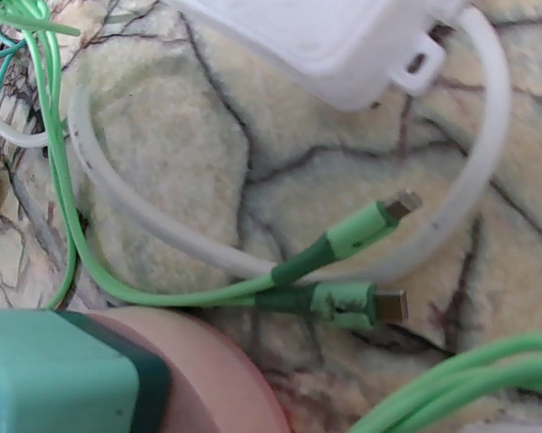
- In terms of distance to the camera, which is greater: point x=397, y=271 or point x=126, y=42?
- Point x=126, y=42.
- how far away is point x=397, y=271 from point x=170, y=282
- Looks like 72 millimetres.
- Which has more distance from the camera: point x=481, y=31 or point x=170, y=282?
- It would be point x=170, y=282.
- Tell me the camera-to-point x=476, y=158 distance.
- Close to 84 millimetres.
